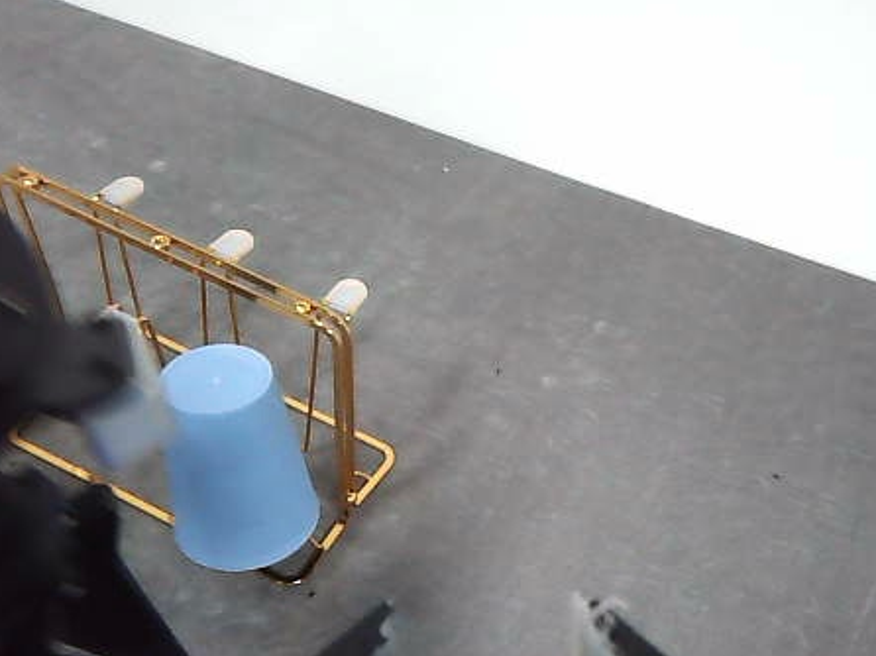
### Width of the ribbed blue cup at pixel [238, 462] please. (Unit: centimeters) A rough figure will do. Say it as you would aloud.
seven centimetres

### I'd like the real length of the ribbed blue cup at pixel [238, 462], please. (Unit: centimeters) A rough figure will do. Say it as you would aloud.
twelve centimetres

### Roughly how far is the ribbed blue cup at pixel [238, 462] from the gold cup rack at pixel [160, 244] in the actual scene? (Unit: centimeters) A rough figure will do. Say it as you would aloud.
twelve centimetres

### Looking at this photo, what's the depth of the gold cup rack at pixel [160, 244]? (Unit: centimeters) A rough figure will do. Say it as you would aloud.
forty-seven centimetres

